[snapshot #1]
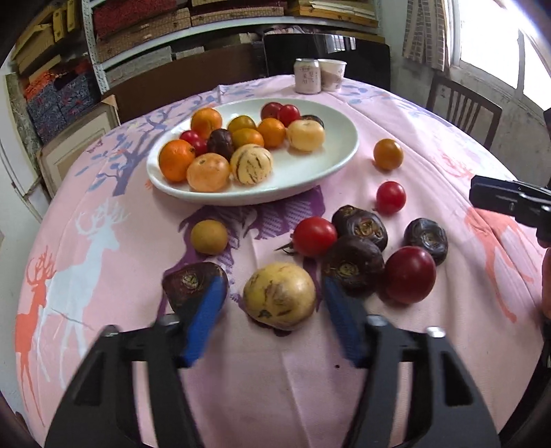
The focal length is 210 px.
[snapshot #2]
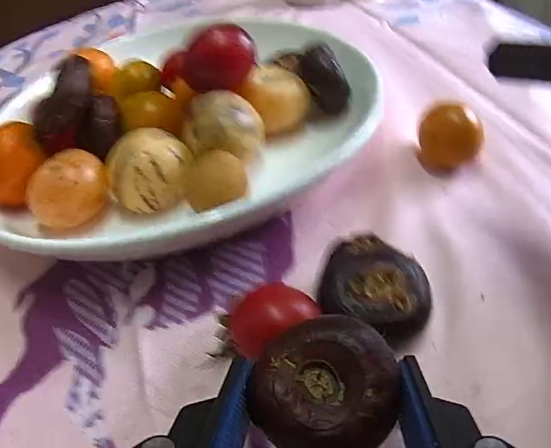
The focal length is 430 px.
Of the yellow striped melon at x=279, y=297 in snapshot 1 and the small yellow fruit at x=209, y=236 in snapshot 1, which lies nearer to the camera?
Of the small yellow fruit at x=209, y=236 in snapshot 1 and the yellow striped melon at x=279, y=297 in snapshot 1, the one nearer the lens is the yellow striped melon.
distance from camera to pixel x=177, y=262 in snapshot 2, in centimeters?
From where the picture was taken, pixel x=177, y=262 in snapshot 2 is about 18.4 cm away.
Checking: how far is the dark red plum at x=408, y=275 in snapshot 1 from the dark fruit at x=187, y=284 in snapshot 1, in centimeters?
The distance of the dark red plum at x=408, y=275 in snapshot 1 from the dark fruit at x=187, y=284 in snapshot 1 is about 13.7 cm.
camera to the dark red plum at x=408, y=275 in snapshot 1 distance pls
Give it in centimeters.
The distance between the lens and the dark red plum at x=408, y=275 in snapshot 1 is 10.6 cm.
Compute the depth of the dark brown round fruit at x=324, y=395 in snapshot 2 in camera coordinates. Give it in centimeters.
The z-distance from the camera to the dark brown round fruit at x=324, y=395 in snapshot 2 is 10.2 cm.
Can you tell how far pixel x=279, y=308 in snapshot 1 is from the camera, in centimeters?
Pixel x=279, y=308 in snapshot 1 sits 10.1 cm from the camera.
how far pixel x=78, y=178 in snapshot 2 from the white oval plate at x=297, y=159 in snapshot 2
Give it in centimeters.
Measured in 3D, the distance from pixel x=78, y=178 in snapshot 2 to the white oval plate at x=297, y=159 in snapshot 2 is 11.0 cm.
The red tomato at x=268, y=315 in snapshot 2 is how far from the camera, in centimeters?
From where the picture was taken, the red tomato at x=268, y=315 in snapshot 2 is about 13.1 cm away.
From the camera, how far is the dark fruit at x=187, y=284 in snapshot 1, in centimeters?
From the lens, the dark fruit at x=187, y=284 in snapshot 1 is about 12.3 cm away.
